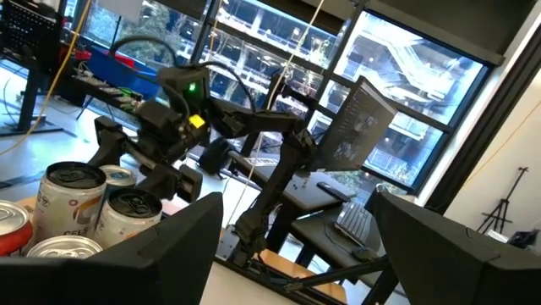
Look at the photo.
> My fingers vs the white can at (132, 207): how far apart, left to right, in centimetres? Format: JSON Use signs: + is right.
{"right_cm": -15.7}
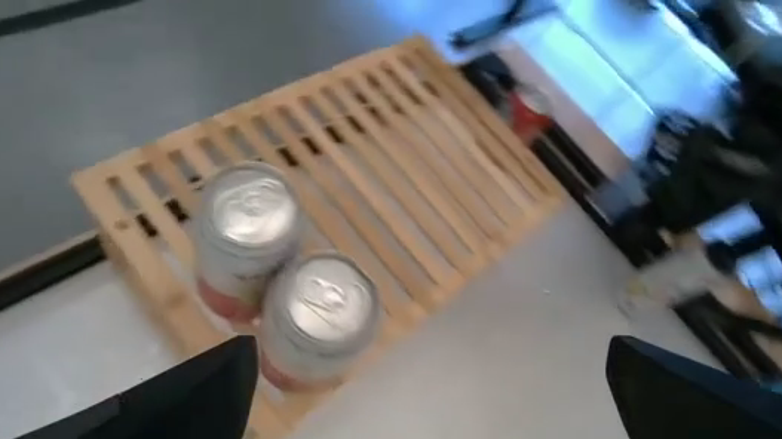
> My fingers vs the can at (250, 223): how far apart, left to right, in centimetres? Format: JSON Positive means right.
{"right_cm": -8.2}
